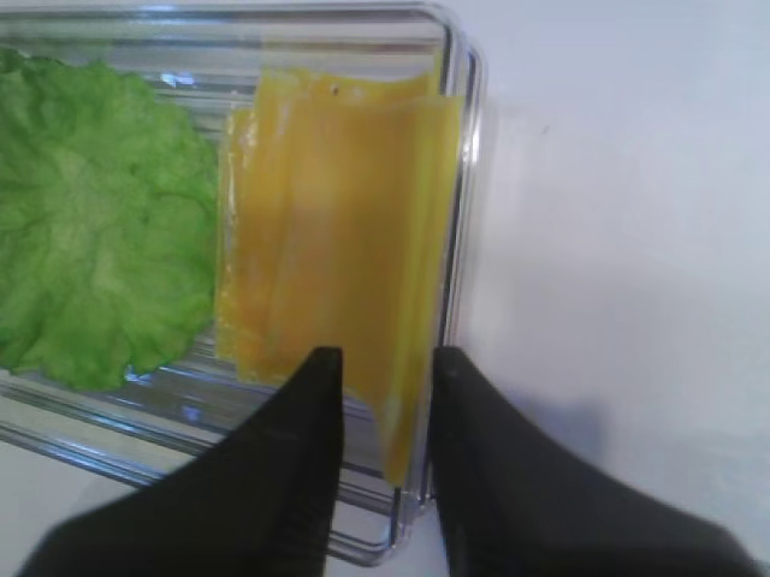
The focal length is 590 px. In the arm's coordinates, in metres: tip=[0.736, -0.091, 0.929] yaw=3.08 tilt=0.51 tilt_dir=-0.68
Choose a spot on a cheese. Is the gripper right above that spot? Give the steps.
Cheese: at (342, 241)
Spot straight below the gripper: (491, 322)
Error right in the image ≈ -0.033 m
Error up in the image ≈ 0.029 m
Image right, in the arm's axes = (cos(yaw), sin(yaw)) = (cos(3.08), sin(3.08)) = (-0.998, 0.062)
Image up, in the arm's axes = (-sin(yaw), cos(yaw)) = (-0.062, -0.998)
Move = error right × image right + error up × image up = -0.033 × (-0.998, 0.062) + 0.029 × (-0.062, -0.998) = (0.031, -0.031) m
Target = tip + move = (0.736, -0.091) + (0.031, -0.031) = (0.767, -0.122) m
Distance to move = √(0.031² + (-0.031)²) = 0.044 m
Lined up (within 0.02 m)? 0.044 ≥ 0.02, so no
